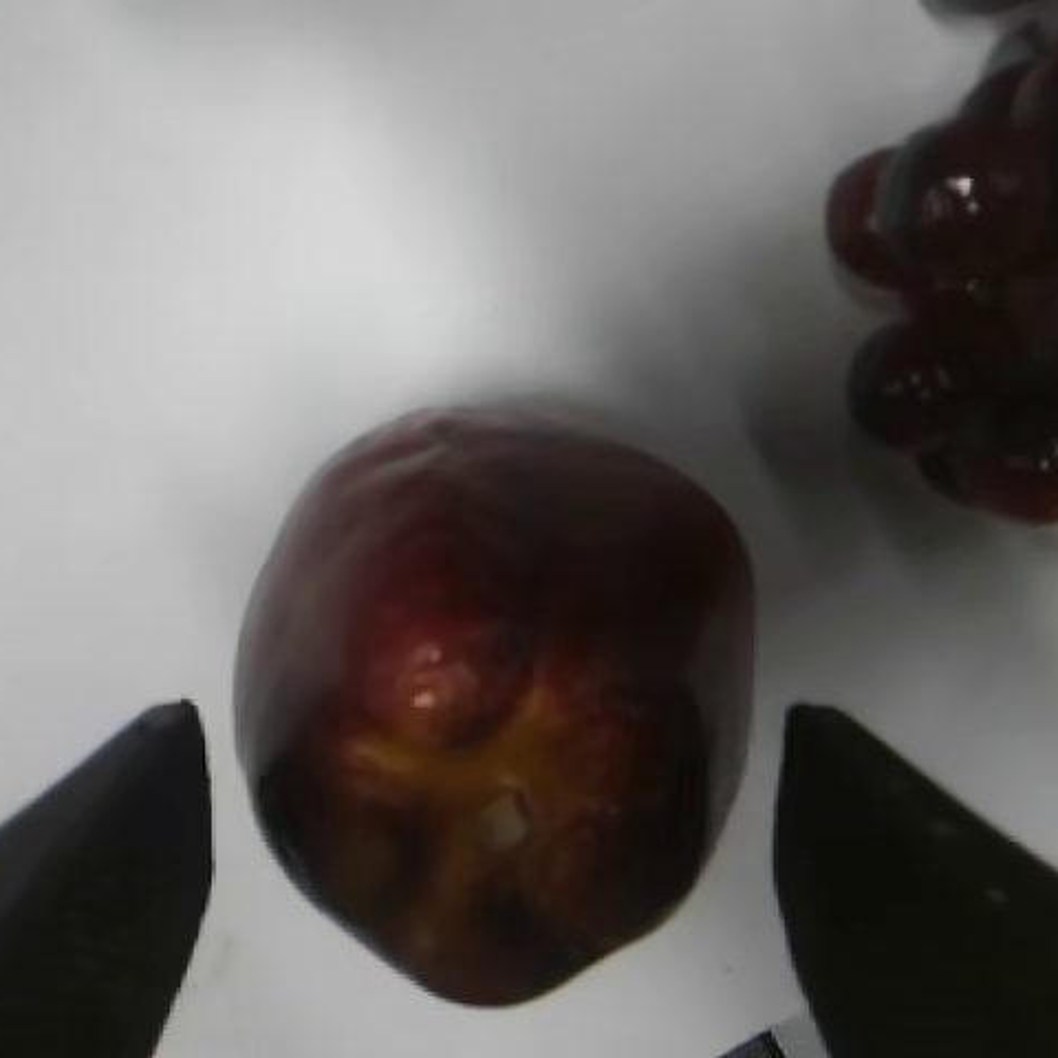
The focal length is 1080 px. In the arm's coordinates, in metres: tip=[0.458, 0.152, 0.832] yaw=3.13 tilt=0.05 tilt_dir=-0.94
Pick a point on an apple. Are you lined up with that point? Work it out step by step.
Apple: at (494, 697)
Where the gripper would land: (483, 778)
Gap right in the picture ≈ 0.001 m
Gap up in the picture ≈ 0.013 m
Picture right, in the arm's axes = (cos(yaw), sin(yaw)) = (cos(3.13), sin(3.13)) = (-1.000, 0.012)
Picture up, in the arm's axes = (-sin(yaw), cos(yaw)) = (-0.012, -1.000)
Move = gap right · picture right + gap up · picture up = 0.001 · (-1.000, 0.012) + 0.013 · (-0.012, -1.000) = (-0.001, -0.013) m
Target = tip + move = (0.458, 0.152) + (-0.001, -0.013) = (0.457, 0.139) m
Length of the move = √((-0.001)² + (-0.013)²) = 0.013 m
Lined up (within 0.02 m)? 0.013 < 0.02, so yes
